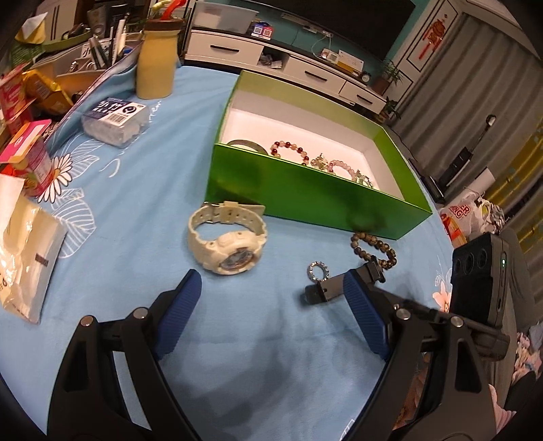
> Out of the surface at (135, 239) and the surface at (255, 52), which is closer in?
Going with the surface at (135, 239).
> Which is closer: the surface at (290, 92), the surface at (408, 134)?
I'd say the surface at (290, 92).
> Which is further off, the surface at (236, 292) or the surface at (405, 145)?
The surface at (405, 145), by depth.
